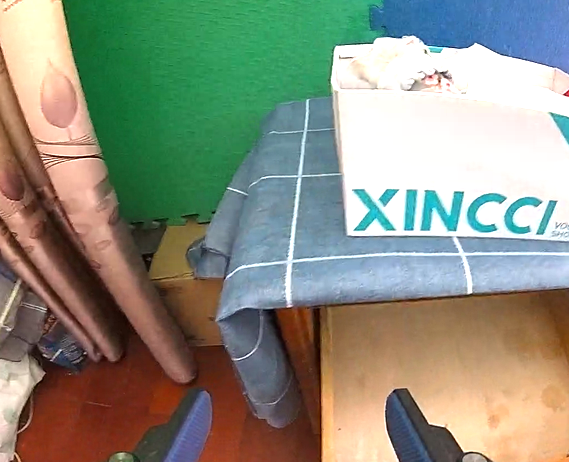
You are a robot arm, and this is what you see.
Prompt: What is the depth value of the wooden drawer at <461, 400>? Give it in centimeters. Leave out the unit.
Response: 32.8

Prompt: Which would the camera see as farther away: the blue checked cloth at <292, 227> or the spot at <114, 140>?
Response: spot at <114, 140>

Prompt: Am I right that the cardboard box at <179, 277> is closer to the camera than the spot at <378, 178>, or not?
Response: no

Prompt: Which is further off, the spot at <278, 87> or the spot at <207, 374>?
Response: spot at <207, 374>

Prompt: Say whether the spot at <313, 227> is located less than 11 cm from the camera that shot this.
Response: no

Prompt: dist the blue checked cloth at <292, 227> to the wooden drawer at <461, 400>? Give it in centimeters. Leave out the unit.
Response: 28.4

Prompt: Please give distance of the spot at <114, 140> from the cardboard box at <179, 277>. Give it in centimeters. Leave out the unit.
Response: 31.7

